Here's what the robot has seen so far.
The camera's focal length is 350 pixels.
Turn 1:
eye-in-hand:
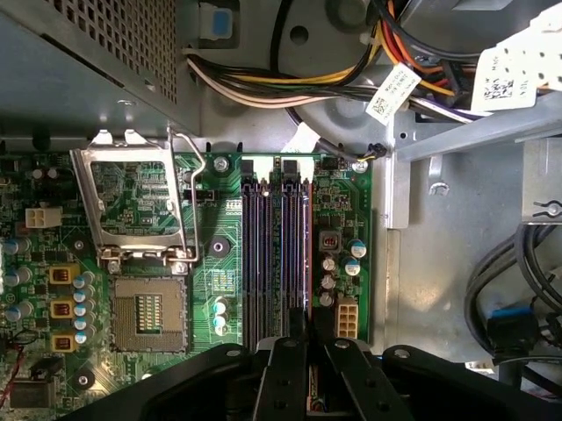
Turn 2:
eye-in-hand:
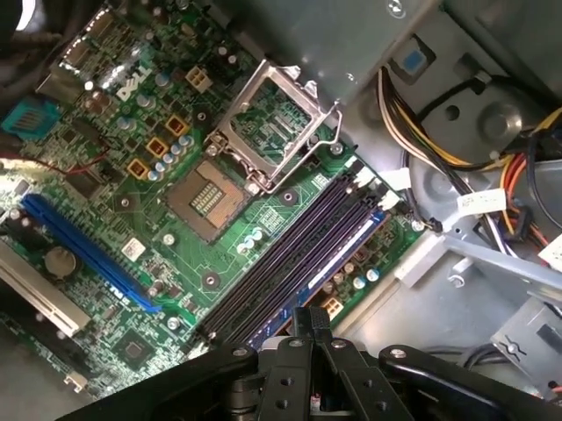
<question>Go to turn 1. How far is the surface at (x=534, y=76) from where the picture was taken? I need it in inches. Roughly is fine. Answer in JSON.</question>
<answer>{"value_in": 3}</answer>
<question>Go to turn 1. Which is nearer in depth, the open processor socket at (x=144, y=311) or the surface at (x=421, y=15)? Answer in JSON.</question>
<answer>{"value": "surface at (x=421, y=15)"}</answer>
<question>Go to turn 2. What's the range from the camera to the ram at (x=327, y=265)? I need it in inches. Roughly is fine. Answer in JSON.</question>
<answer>{"value_in": 8}</answer>
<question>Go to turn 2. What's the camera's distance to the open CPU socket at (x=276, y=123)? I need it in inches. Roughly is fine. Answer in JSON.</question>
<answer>{"value_in": 9}</answer>
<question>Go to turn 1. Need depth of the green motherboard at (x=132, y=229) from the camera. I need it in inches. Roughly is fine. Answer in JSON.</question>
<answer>{"value_in": 7}</answer>
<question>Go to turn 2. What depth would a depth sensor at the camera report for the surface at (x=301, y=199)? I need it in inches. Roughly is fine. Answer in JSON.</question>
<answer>{"value_in": 9}</answer>
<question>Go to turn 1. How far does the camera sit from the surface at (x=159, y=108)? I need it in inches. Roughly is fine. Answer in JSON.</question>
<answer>{"value_in": 5}</answer>
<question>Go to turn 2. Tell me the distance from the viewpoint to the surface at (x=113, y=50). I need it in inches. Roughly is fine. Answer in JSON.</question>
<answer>{"value_in": 9}</answer>
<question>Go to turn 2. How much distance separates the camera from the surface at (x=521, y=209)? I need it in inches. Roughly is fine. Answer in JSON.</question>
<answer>{"value_in": 8}</answer>
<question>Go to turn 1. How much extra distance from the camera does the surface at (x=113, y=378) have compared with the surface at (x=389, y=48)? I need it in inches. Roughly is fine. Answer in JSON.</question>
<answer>{"value_in": 2}</answer>
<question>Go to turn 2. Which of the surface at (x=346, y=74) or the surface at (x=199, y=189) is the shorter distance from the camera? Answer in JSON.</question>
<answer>{"value": "surface at (x=346, y=74)"}</answer>
